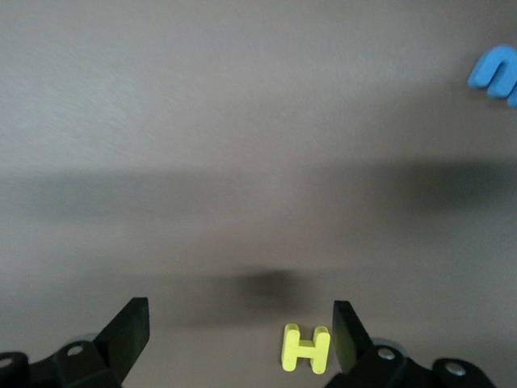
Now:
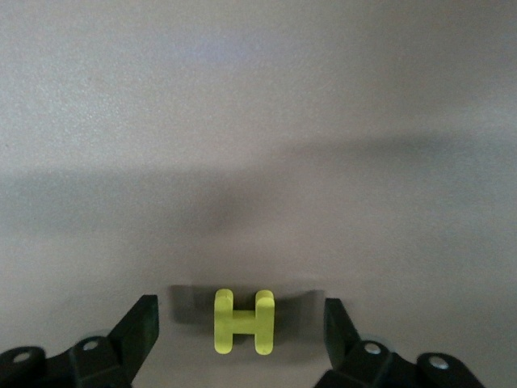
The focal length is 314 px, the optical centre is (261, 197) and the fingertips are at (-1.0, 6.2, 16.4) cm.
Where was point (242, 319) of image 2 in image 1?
[305, 346]
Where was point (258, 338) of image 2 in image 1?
[316, 361]
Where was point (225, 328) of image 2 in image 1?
[291, 352]
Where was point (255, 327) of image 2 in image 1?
[314, 353]
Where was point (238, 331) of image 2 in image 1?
[301, 355]
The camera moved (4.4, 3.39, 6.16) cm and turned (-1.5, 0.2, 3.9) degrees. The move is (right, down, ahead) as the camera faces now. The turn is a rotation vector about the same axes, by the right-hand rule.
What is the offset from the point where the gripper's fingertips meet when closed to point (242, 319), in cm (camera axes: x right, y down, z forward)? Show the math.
Same point in image 1: (305, 346)
Lens distortion: small
Without the rotation = (305, 346) rotated by (1.5, -0.2, -3.9) degrees = (313, 333)
Shift in x = 313 − 242 = 71 px
Pixels from centre = 313 − 261 = 52 px
Depth = (focal length × move right − pixels from centre × move ahead) ÷ shift = (314 × 4.4 − 52 × 6.16) ÷ 71 = (1381.6 − 320.32) ÷ 71 = 1061.28 ÷ 71 = 14.9 cm
Right of the camera = (x − centre x) × depth ÷ focal length = (242 − 261) × 14.9 ÷ 314 = -0.9 cm
Down from the camera = (y − centre y) × depth ÷ focal length = (319 − 197) × 14.9 ÷ 314 = 5.8 cm
Offset = (right, down, depth) − fingertips = (-0.9, 5.8, 14.9) − (-1.0, 6.2, 16.4) = (0.1, -0.4, -1.5) cm
Between the fingers? yes
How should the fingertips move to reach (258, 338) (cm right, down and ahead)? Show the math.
Same point in image 1: (316, 361)
Lens distortion: small
Without the rotation = (316, 361) rotated by (1.5, -0.2, -3.9) degrees = (325, 347)
Shift in x = 325 − 258 = 67 px
Pixels from centre = 325 − 261 = 64 px
Depth = (focal length × move right − pixels from centre × move ahead) ÷ shift = (314 × 4.4 − 64 × 6.16) ÷ 67 = (1381.6 − 394.24) ÷ 67 = 987.36 ÷ 67 = 14.7 cm
Right of the camera = (x − centre x) × depth ÷ focal length = (258 − 261) × 14.7 ÷ 314 = -0.1 cm
Down from the camera = (y − centre y) × depth ÷ focal length = (338 − 197) × 14.7 ÷ 314 = 6.6 cm
Offset = (right, down, depth) − fingertips = (-0.1, 6.6, 14.7) − (-1.0, 6.2, 16.4) = (0.9, 0.4, -1.7) cm
Between the fingers? yes
